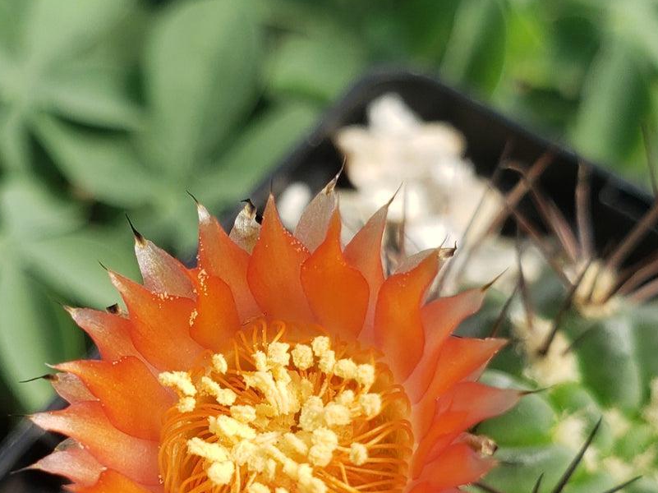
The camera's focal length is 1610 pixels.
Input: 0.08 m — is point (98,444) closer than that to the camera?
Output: No
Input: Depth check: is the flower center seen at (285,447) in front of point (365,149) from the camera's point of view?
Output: Yes
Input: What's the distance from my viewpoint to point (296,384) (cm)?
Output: 14.7 cm
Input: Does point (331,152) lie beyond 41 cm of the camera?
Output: No
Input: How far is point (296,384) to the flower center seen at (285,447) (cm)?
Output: 0.8 cm
